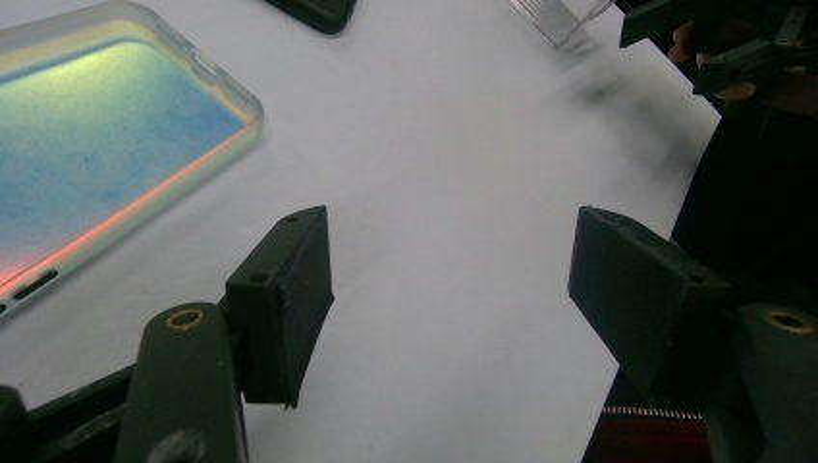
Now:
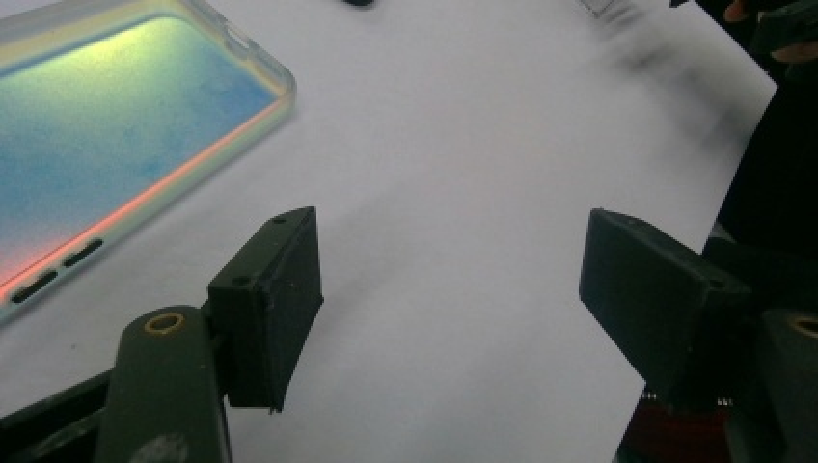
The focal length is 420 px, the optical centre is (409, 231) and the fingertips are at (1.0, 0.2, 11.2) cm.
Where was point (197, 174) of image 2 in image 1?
[161, 201]
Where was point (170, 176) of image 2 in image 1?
[133, 204]
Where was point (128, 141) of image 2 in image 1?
[87, 168]
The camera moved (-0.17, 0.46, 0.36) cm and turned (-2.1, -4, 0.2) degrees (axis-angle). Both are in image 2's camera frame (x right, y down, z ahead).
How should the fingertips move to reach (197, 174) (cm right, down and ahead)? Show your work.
Same point in image 1: (161, 201)
Lens distortion: small
Corrected for the turn = (161, 201) rotated by (2.1, 4, -0.2) degrees = (198, 188)
Disparity in y = 188 - 174 = 14 px
Pixels from centre = 188 - 231 = -43 px
Depth = (focal length * move down - pixels from centre * move ahead) / disparity = (420 * 0.46 - (-43) * 0.36) / 14 = (193.2 - (-15.48)) / 14 = 208.68 / 14 = 14.9 cm
Right of the camera = (x - centre x) * depth / focal length = (197 - 409) * 14.9 / 420 = -7.5 cm
Down from the camera = (y - centre y) * depth / focal length = (174 - 231) * 14.9 / 420 = -2.0 cm
Offset = (right, down, depth) - fingertips = (-7.5, -2.0, 14.9) - (1.0, 0.2, 11.2) = (-8.5, -2.2, 3.7) cm
Between the fingers? no
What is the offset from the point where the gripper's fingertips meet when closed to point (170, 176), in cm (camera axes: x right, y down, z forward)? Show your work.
Same point in image 1: (133, 204)
Lens distortion: small
Corrected for the turn = (133, 204) rotated by (2.1, 4, -0.2) degrees = (172, 191)
Disparity in y = 191 - 176 = 15 px
Pixels from centre = 191 - 231 = -40 px
Depth = (focal length * move down - pixels from centre * move ahead) / disparity = (420 * 0.46 - (-40) * 0.36) / 15 = (193.2 - (-14.4)) / 15 = 207.6 / 15 = 13.8 cm
Right of the camera = (x - centre x) * depth / focal length = (170 - 409) * 13.8 / 420 = -7.9 cm
Down from the camera = (y - centre y) * depth / focal length = (176 - 231) * 13.8 / 420 = -1.8 cm
Offset = (right, down, depth) - fingertips = (-7.9, -1.8, 13.8) - (1.0, 0.2, 11.2) = (-8.9, -2.0, 2.6) cm
Between the fingers? no
